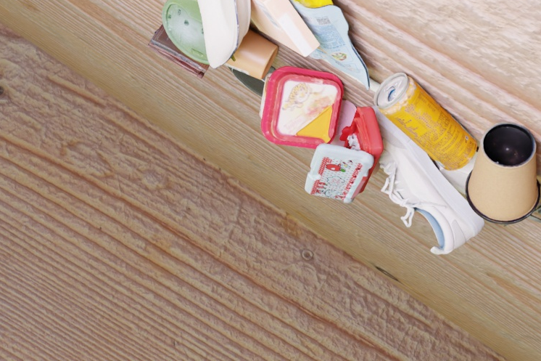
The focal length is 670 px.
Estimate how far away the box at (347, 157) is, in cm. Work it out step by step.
Edge pixels: (371, 108), (324, 197)
Actual span across the line of sight ≈ 14.9 cm
Span in the image = √((371 - 324)² + (197 - 108)²) = 101 px
Distance = focal length × actual span / span in the image = 670 × 14.9 / 101 = 98.8 cm
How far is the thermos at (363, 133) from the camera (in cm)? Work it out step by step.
Edge pixels: (344, 100), (376, 165)
Actual span across the line of sight ≈ 12.2 cm
Span in the image = √((376 - 344)² + (165 - 100)²) = 72 px
Distance = focal length × actual span / span in the image = 670 × 12.2 / 72 = 113.5 cm
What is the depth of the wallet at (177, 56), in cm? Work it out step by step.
Edge pixels: (153, 34), (203, 77)
Actual span across the line of sight ≈ 10.7 cm
Span in the image = √((203 - 153)² + (77 - 34)²) = 66 px
Distance = focal length × actual span / span in the image = 670 × 10.7 / 66 = 108.6 cm
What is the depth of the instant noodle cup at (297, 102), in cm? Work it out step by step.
Edge pixels: (260, 108), (341, 108)
Actual span across the line of sight ≈ 12.4 cm
Span in the image = 341 - 260 = 81 px
Distance = focal length × actual span / span in the image = 670 × 12.4 / 81 = 102.6 cm
